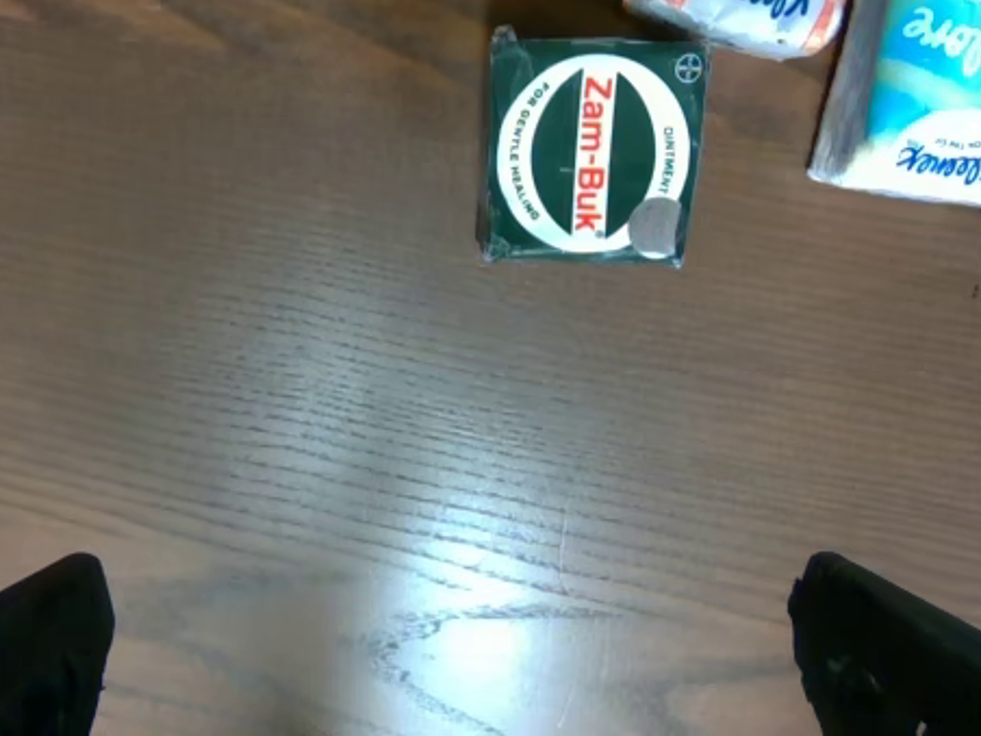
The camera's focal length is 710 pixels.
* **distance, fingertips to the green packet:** 5.8 in
